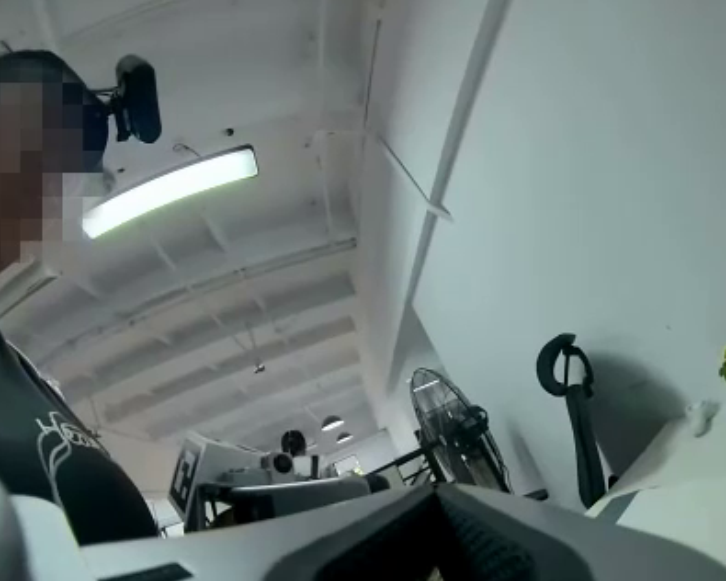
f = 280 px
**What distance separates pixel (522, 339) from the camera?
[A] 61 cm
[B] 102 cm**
B

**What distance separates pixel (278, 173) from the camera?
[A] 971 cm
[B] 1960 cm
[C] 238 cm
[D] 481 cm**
C

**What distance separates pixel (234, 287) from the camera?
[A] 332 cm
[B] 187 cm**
A

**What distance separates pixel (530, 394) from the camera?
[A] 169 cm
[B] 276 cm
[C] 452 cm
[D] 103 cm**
D

